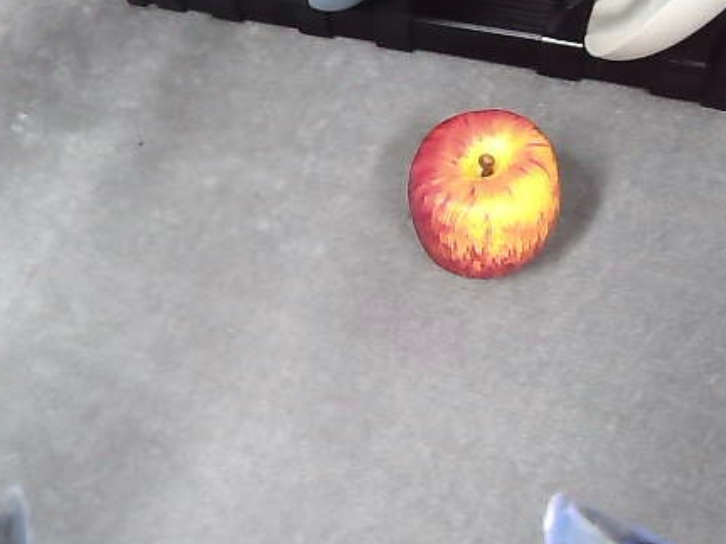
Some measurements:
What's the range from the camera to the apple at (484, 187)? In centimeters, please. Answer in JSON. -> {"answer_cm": 33.8}
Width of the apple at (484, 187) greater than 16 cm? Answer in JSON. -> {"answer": false}
